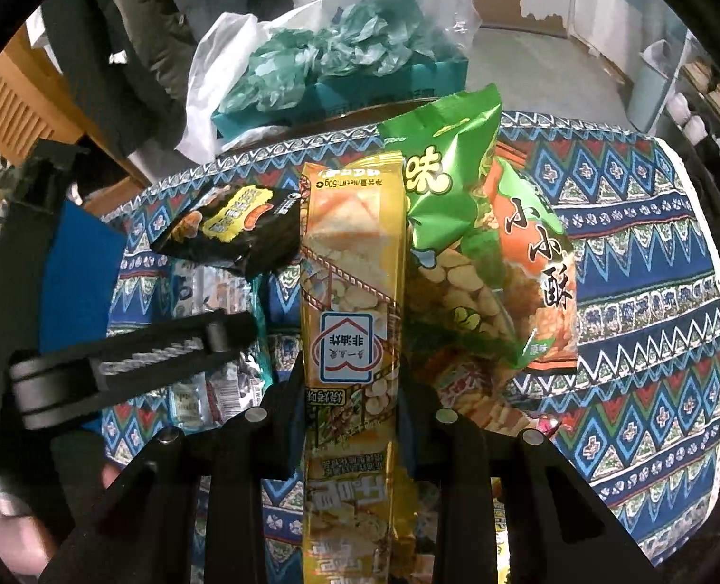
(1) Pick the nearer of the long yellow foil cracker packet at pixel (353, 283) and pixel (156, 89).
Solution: The long yellow foil cracker packet at pixel (353, 283) is in front.
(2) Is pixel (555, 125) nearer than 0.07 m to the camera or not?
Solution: nope
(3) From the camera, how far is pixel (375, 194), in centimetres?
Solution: It's 10.4 cm away.
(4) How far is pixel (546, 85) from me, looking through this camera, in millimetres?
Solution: Pixel (546, 85) sits about 691 mm away.
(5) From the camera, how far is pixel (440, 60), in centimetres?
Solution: I'd estimate 26.3 cm.
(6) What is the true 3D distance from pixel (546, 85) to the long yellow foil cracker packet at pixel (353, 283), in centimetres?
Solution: Approximately 116.1 cm.
